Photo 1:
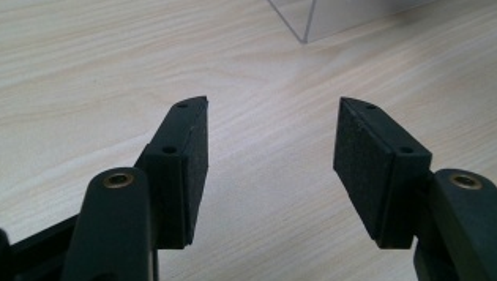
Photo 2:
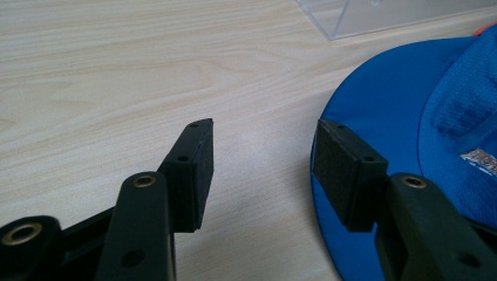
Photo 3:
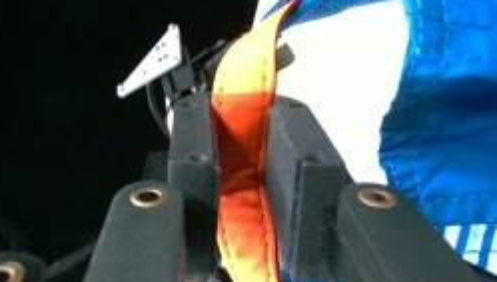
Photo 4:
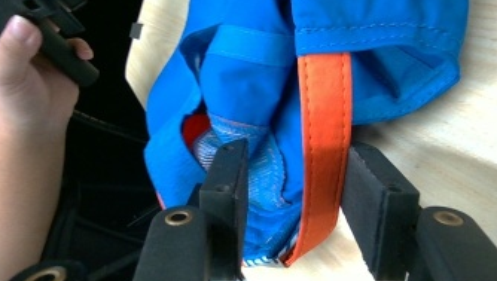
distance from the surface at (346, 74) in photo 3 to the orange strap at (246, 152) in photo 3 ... 36.9 cm.
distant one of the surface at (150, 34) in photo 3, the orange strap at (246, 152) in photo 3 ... The surface at (150, 34) in photo 3.
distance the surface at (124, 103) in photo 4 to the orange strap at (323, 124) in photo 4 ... 123.7 cm.
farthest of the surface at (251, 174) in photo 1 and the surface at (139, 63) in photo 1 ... The surface at (139, 63) in photo 1.
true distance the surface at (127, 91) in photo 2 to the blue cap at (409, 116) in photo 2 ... 17.4 cm.
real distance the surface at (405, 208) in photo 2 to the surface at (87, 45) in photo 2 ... 21.1 cm.
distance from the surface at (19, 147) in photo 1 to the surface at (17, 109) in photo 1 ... 2.4 cm.
